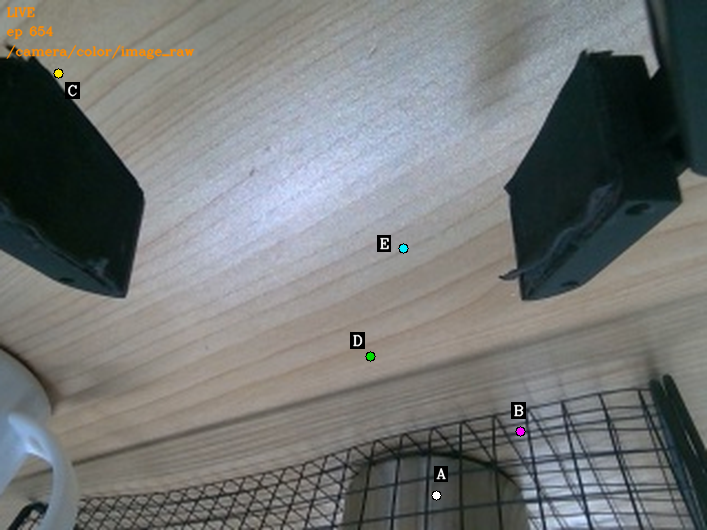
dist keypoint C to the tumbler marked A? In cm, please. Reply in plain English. Estimated: 20.1 cm.
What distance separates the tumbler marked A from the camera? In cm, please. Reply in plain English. I'd estimate 19.8 cm.
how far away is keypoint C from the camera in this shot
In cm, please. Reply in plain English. Keypoint C sits about 13.5 cm away.
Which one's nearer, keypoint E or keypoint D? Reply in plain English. Keypoint E is in front.
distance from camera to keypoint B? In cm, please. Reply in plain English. The depth is 20.1 cm.
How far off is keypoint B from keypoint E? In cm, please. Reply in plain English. Somewhere around 10.4 cm.
